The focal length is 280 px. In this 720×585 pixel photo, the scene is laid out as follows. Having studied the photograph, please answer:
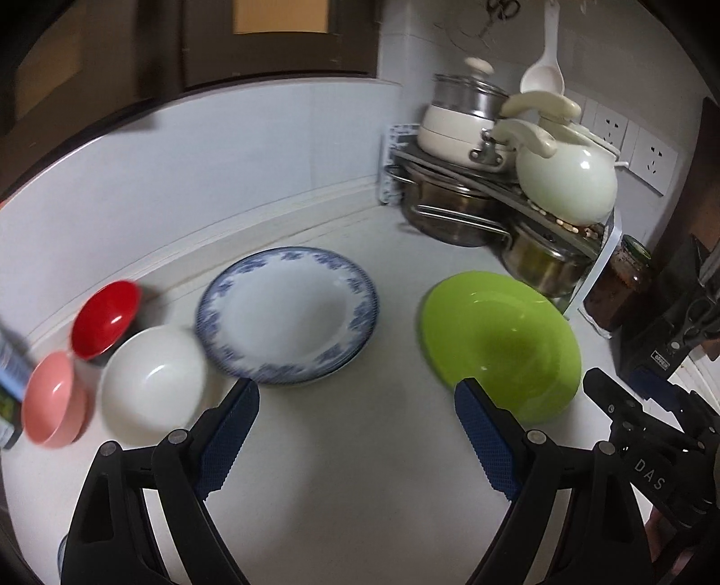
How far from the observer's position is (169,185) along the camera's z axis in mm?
273

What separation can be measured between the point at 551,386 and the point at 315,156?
1.492 ft

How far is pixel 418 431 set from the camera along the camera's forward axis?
22.8cm

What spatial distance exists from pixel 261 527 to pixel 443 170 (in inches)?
18.95

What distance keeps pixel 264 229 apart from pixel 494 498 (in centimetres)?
44.9

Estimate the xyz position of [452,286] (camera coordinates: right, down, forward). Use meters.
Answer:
(0.123, -0.023, 0.343)

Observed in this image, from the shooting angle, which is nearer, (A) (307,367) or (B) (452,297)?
(A) (307,367)

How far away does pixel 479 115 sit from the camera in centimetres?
30.9

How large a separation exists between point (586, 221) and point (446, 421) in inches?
11.79

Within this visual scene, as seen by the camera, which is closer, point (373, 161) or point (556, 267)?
point (556, 267)

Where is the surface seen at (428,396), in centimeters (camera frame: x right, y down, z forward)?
(6.9, 9.0, 25.3)

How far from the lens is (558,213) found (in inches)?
10.55

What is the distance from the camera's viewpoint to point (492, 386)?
259 mm

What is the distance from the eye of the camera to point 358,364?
27.8 cm

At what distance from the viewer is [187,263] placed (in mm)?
343

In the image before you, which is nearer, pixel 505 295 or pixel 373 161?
pixel 505 295

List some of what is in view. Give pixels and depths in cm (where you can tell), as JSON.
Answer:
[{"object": "white bowl", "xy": [152, 383], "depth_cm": 23.7}, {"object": "pink bowl", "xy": [54, 405]}, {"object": "glossy red bowl", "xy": [105, 317]}, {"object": "white worktop", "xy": [360, 495], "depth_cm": 18.6}]

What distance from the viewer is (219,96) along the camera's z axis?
24.0 centimetres
